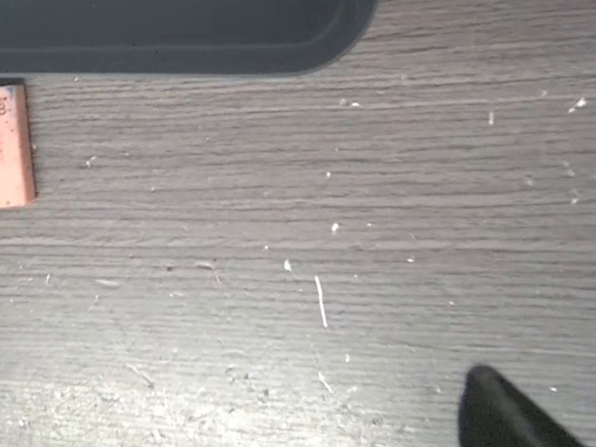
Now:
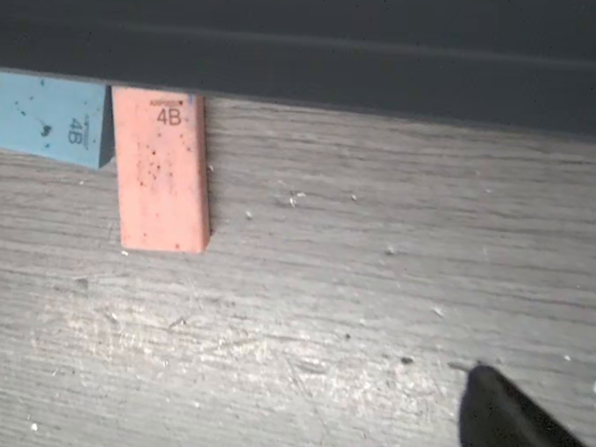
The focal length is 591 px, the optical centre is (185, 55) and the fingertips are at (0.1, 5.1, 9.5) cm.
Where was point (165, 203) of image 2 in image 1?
out of view
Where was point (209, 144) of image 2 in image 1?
[31, 129]
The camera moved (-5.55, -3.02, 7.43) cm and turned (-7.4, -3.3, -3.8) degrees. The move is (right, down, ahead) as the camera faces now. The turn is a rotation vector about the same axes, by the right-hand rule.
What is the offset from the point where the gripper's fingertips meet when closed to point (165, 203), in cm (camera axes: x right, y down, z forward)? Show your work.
In image 1: out of view, so can't triangulate
Depth ≈ 16.3 cm
Right of the camera ≈ -0.5 cm
Down from the camera ≈ 3.8 cm
From the fingertips = (right, down, depth) - fingertips = (-0.5, 3.8, 16.3) - (0.1, 5.1, 9.5) = (-0.6, -1.3, 6.8) cm
Would closing now pinch that exact spot? no
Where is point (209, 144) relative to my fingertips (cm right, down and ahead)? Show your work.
In image 1: (31, 129)
Lens distortion: small
With the camera's turn undone = (31, 129) rotated by (7.4, 3.3, 3.8) degrees = (66, 43)
Parallax in x = 66 - 209 = -143 px
Pixels from centre = 66 - 185 = -119 px
Depth = (focal length × move right - pixels from centre × move ahead) / parallax = (591 × (-5.55) - (-119) × 7.43) / (-143) = (-3280.05 - (-884.17)) / (-143) = -2395.88 / (-143) = 16.8 cm
Right of the camera ≈ 0.7 cm
Down from the camera ≈ 2.3 cm
From the fingertips = (right, down, depth) - fingertips = (0.7, 2.3, 16.8) - (0.1, 5.1, 9.5) = (0.6, -2.8, 7.3) cm
Would closing now pinch that exact spot? no
